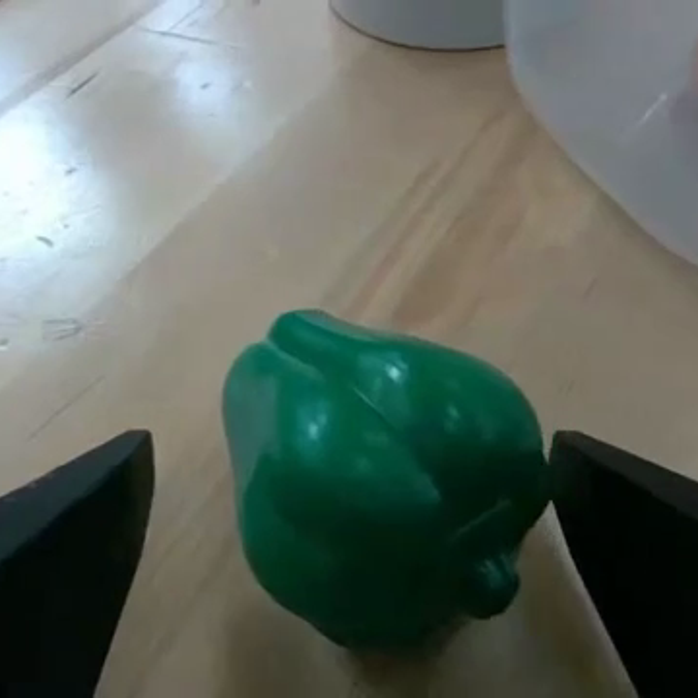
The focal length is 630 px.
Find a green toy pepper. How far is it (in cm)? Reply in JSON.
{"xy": [388, 462], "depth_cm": 8.1}
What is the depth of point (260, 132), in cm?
19.2
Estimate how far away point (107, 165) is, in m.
0.19
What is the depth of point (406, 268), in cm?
15.5
